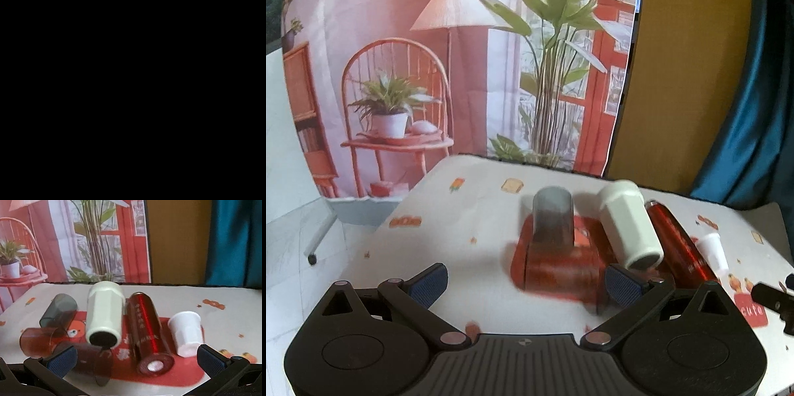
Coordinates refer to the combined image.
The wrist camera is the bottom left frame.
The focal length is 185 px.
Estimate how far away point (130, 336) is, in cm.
39.0
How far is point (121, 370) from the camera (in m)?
0.318
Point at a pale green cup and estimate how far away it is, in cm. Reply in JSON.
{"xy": [104, 314], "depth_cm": 34.6}
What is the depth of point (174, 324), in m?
0.337
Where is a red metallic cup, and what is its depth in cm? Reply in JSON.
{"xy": [147, 336], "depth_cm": 30.4}
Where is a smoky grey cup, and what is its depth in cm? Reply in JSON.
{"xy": [58, 313], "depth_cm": 40.3}
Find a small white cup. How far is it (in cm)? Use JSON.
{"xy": [186, 334], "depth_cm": 30.9}
